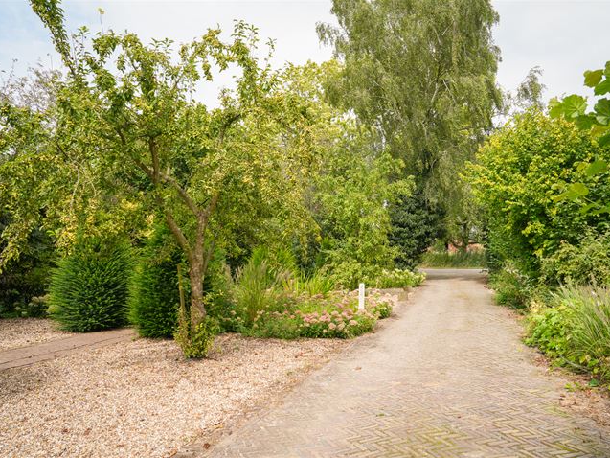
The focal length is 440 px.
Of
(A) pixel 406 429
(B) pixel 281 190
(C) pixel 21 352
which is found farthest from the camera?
(C) pixel 21 352

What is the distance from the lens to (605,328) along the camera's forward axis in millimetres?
5935

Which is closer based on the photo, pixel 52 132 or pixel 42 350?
pixel 52 132

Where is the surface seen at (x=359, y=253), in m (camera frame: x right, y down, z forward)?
(1.84, 0.82, 14.86)

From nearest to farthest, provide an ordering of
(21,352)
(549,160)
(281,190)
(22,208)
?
1. (22,208)
2. (281,190)
3. (21,352)
4. (549,160)

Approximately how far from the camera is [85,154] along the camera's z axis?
5.68 metres

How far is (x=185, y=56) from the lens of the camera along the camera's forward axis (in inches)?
262

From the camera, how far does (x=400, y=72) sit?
69.5 ft

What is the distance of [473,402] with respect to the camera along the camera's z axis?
201 inches

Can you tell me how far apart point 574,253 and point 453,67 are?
14.0m

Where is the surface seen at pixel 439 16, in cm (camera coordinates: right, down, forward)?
(617, -976, 2033)

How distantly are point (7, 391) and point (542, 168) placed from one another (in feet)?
35.4

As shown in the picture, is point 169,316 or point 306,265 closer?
point 169,316

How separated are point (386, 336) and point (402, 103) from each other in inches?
556

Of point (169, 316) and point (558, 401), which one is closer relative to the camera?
point (558, 401)

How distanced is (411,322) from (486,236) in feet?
39.2

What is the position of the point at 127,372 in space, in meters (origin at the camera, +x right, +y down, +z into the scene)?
(-2.59, 2.09, 6.48)

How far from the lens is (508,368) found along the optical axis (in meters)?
6.58

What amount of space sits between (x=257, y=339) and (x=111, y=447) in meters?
4.87

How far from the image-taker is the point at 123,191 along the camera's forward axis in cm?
665

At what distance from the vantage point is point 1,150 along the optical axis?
209 inches

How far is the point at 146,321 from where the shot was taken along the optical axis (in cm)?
867

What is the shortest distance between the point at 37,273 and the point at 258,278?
22.8 ft
